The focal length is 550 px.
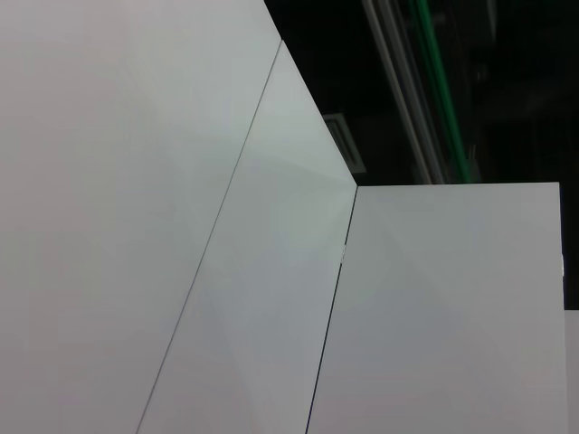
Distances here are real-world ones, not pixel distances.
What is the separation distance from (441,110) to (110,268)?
2407 millimetres

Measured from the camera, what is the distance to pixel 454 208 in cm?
108.1

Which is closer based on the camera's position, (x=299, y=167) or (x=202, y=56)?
(x=202, y=56)

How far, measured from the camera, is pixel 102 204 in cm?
52.2

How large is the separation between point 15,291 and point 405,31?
7.529 feet

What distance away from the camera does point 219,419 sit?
67.5cm

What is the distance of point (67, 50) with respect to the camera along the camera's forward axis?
1.621ft

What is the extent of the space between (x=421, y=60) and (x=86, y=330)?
2.32m

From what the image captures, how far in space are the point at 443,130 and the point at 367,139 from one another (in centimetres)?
44.6

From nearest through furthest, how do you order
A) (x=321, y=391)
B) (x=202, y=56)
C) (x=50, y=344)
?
1. (x=50, y=344)
2. (x=202, y=56)
3. (x=321, y=391)

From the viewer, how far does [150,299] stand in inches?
22.61

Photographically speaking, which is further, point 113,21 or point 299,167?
point 299,167

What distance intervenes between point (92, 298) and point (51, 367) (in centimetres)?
7.0

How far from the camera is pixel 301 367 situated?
2.929 feet

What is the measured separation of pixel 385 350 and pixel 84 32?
2.242 feet

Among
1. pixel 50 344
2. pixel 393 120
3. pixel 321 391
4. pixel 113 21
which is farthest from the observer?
pixel 393 120

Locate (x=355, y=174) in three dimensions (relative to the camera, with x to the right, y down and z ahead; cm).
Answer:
(43.0, -27.7, 332.2)

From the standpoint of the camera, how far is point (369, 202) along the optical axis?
3.785 feet

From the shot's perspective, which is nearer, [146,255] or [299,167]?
[146,255]

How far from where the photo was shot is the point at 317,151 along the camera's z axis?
100.2 centimetres

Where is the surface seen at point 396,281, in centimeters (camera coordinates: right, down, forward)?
(20.8, 11.4, 101.7)

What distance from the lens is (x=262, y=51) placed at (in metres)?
0.83

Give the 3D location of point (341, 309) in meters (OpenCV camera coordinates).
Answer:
(0.106, 0.166, 1.013)
